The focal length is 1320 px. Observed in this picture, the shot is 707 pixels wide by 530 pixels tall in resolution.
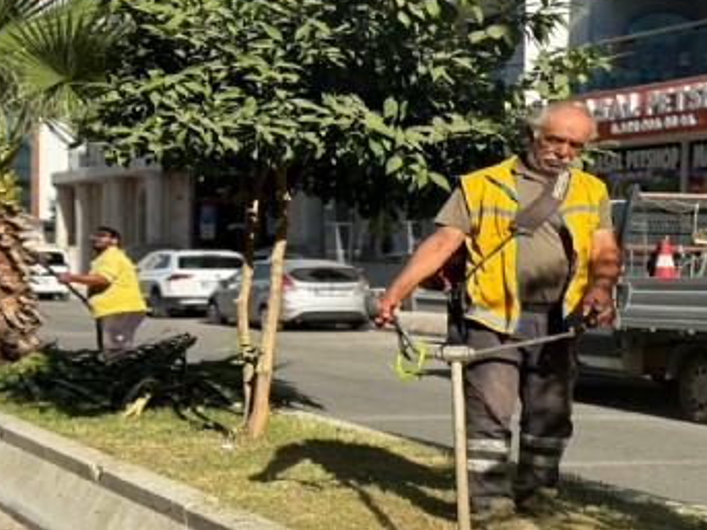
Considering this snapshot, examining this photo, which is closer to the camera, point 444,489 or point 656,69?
point 444,489

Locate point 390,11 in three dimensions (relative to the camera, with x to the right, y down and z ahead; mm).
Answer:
(206, -1416, 7427)

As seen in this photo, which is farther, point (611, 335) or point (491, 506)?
point (611, 335)

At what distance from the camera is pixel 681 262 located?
44.0 ft

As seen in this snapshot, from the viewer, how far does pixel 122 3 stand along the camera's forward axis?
795 cm

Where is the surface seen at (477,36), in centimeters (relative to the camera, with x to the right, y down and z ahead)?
(72, -134, 779)

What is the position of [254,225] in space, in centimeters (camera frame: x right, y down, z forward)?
(-66, -26, 876)

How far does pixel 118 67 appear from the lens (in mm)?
8356

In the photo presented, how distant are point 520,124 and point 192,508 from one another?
11.6 ft

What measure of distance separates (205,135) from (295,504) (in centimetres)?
218

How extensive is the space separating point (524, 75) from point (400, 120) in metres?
0.95

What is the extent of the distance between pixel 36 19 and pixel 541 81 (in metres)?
5.31

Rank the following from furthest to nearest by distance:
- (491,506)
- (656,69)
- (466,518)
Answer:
(656,69), (491,506), (466,518)

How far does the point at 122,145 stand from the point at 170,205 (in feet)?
144

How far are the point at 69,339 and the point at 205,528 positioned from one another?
16.9m

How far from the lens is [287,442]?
828 cm

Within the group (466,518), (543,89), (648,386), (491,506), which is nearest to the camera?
(466,518)

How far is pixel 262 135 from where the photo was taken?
726 centimetres

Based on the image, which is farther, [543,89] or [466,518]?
[543,89]

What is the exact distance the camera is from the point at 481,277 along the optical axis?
558 centimetres

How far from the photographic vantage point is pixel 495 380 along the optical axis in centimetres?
552

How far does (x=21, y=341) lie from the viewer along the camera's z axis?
13097mm

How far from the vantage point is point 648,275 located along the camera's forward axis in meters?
13.1
